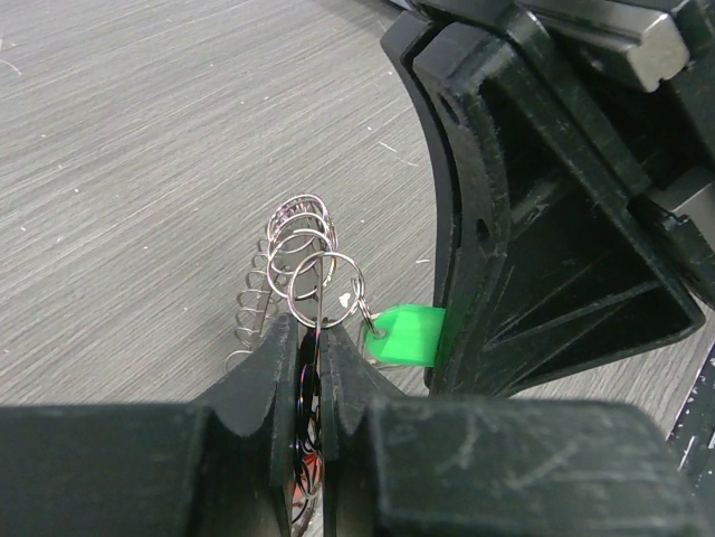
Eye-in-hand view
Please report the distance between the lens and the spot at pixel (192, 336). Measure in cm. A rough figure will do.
approximately 27 centimeters

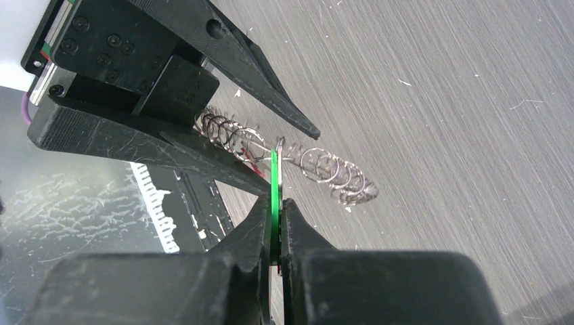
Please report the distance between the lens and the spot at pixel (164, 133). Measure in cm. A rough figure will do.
approximately 15 centimeters

